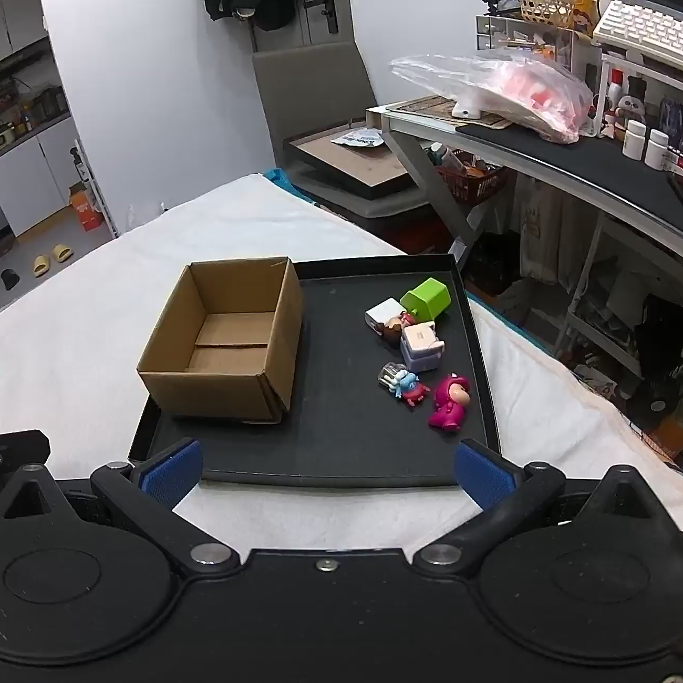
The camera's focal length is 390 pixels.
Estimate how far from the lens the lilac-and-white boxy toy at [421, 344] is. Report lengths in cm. About 41.9 cm.
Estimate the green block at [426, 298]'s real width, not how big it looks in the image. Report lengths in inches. About 2.3 in.
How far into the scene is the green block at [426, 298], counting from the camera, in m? About 0.455 m.
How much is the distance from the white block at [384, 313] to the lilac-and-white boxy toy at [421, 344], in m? About 0.084 m.
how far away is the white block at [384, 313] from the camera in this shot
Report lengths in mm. About 487 mm.
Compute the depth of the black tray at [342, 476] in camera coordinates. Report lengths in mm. About 366 mm.
